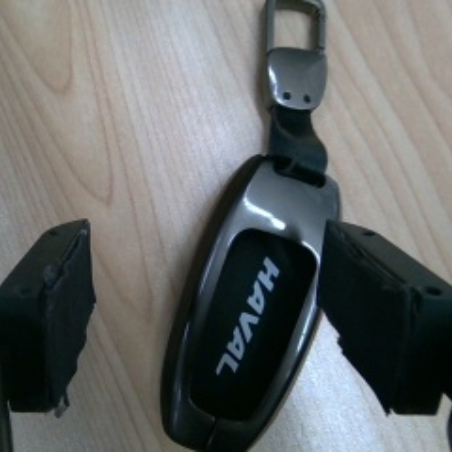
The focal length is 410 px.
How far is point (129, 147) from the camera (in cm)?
13.5
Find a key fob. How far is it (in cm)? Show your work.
Pixel: (247, 311)
Opposite edges: (184, 287), (313, 330)
Apparent span = √((313 − 184)² + (330 − 287)²) = 136 px
Physical span ≈ 3.9 cm
Depth = focal length × physical span / apparent span = 410 × 3.9 / 136 = 11.8 cm
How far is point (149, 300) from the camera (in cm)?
13.1
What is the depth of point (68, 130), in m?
0.135
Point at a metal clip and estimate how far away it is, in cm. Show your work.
Pixel: (296, 64)
Opposite edges: (268, 56), (325, 54)
Apparent span = √((325 − 268)² + (56 − 54)²) = 57 px
Physical span ≈ 1.9 cm
Depth = focal length × physical span / apparent span = 410 × 1.9 / 57 = 13.7 cm
